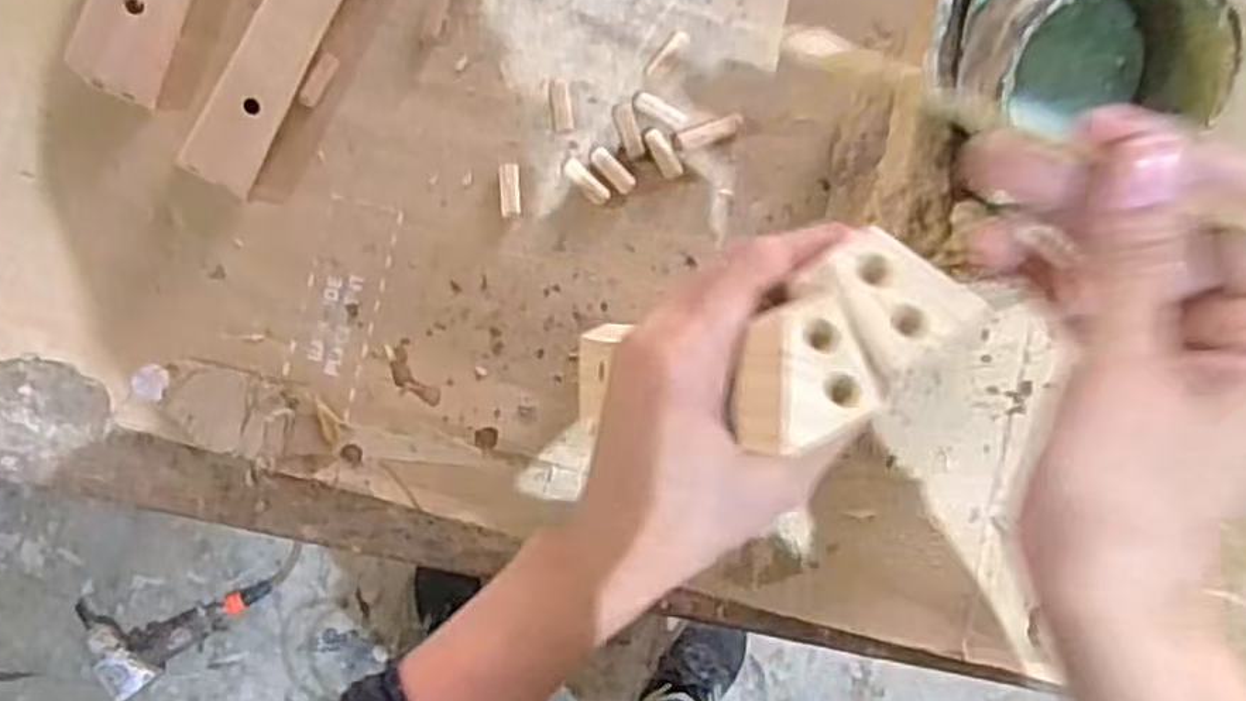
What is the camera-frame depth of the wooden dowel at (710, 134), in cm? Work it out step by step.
Edges: (672, 144), (742, 118)
Real span across the view: about 4.2 cm
Span in the image = sqrt((742 - 672)^2 + (144 - 118)^2) = 75 px
Focal length: about 980 px
Depth = focal length * real span / span in the image = 980 * 4.2 / 75 = 54.9 cm
